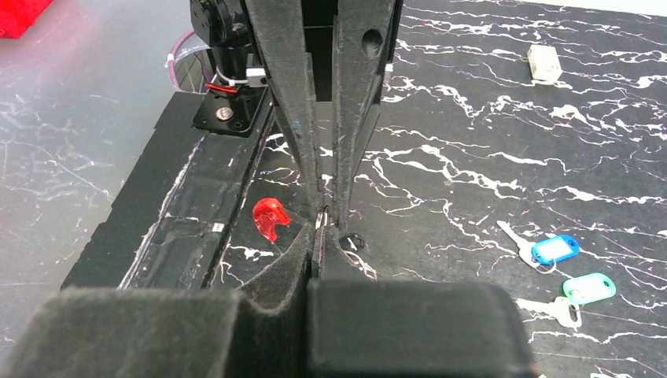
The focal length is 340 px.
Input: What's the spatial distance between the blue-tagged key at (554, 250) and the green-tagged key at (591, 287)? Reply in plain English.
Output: I get 1.6 in.
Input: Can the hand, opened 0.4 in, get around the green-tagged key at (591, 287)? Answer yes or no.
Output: No.
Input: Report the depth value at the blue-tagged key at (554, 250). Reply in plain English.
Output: The blue-tagged key at (554, 250) sits about 12.5 in away.
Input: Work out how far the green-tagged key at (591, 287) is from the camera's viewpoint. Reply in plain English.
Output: 11.7 in or so.
